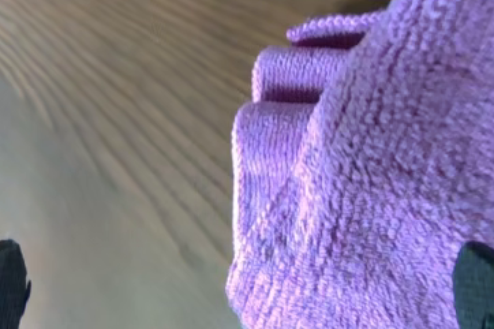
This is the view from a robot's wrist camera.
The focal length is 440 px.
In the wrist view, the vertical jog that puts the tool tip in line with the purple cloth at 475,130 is 1.8cm up.
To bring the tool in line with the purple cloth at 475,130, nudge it right.
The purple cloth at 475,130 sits 11.8cm from the camera.
